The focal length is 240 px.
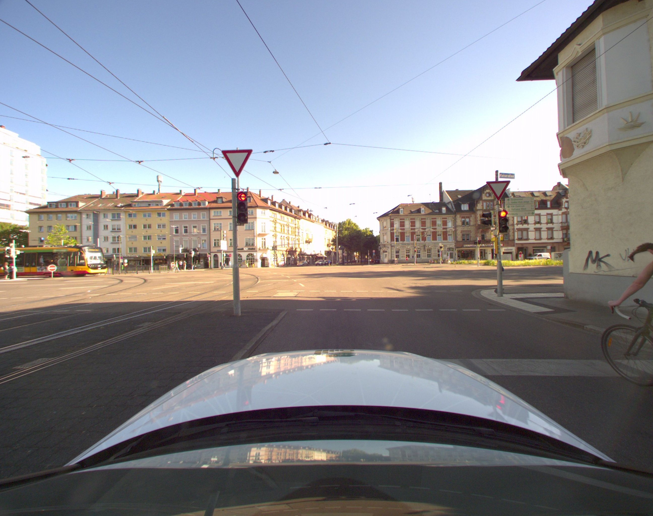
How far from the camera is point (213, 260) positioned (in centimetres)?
5873

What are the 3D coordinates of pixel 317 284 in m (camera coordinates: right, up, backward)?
(-0.73, -1.50, -13.29)

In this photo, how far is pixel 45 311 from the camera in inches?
289

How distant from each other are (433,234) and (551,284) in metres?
48.4

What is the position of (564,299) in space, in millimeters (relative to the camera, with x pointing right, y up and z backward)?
(7230, -1325, -7575)

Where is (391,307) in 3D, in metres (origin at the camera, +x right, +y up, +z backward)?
(1.82, -1.51, -7.40)

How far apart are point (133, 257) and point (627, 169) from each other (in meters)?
75.8

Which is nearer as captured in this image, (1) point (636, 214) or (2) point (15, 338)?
(2) point (15, 338)

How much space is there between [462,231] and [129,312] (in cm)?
6260

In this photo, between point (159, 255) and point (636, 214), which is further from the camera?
point (159, 255)

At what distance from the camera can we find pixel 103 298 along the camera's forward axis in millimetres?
9695

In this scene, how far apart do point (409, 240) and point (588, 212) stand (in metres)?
53.3

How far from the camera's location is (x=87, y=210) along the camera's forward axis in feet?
191

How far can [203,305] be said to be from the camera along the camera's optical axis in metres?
7.83

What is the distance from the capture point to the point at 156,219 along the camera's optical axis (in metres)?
58.4

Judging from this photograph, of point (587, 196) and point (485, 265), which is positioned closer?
point (587, 196)

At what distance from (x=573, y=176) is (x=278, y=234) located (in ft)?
199

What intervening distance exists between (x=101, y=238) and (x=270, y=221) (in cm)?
4032

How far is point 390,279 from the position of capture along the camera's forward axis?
16.1 meters

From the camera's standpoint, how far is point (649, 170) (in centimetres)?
560

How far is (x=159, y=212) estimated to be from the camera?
58.5 metres

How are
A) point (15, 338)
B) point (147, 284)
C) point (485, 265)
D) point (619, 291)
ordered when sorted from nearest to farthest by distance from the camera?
1. point (619, 291)
2. point (15, 338)
3. point (147, 284)
4. point (485, 265)

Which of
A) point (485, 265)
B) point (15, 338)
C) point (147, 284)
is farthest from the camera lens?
point (485, 265)
